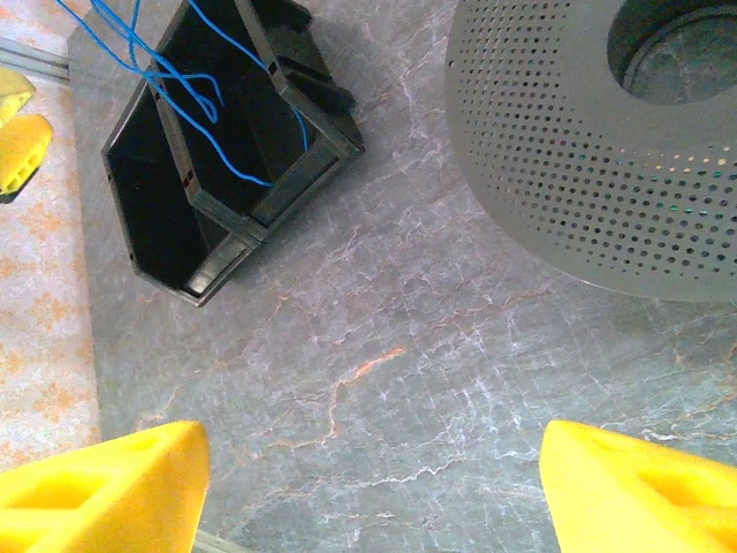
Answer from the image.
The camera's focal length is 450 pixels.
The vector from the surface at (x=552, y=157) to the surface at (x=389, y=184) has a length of 15.1 cm.
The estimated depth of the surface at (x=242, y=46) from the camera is 39.2 cm.
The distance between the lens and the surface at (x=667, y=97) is 22.0 cm.
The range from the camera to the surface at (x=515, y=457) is 27.4 cm.
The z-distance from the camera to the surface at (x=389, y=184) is 32.6 cm.
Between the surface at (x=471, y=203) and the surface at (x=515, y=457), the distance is 16.0 cm.
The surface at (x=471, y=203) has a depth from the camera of 28.7 cm.
